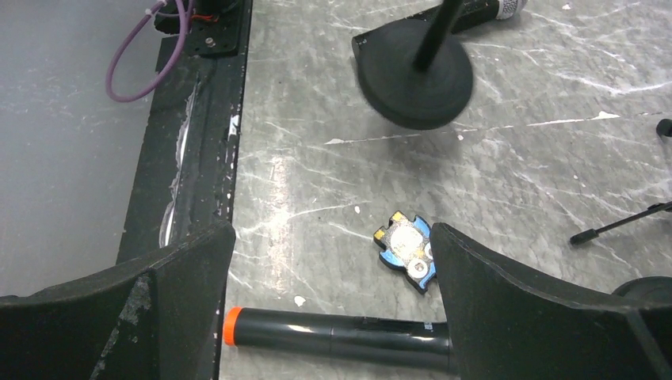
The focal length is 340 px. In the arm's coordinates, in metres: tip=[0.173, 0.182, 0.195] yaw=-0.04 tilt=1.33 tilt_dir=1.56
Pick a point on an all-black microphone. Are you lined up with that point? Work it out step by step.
All-black microphone: pixel (376, 340)
Where the gripper would land if lowered vertically: (355, 298)
Error right in the picture ≈ 0.019 m
Error up in the picture ≈ -0.038 m
Picture right, in the arm's axes = (cos(yaw), sin(yaw)) = (cos(-0.04), sin(-0.04)) = (0.999, -0.040)
Picture up, in the arm's axes = (-sin(yaw), cos(yaw)) = (0.040, 0.999)
Move = error right × picture right + error up × picture up = 0.019 × (0.999, -0.040) + (-0.038) × (0.040, 0.999) = (0.017, -0.039) m
New position = tip + move = (0.173, 0.182) + (0.017, -0.039) = (0.190, 0.143) m
Length of the move = √(0.017² + (-0.039)²) = 0.043 m
Lined up (within 0.02 m)? 0.043 ≥ 0.02, so no
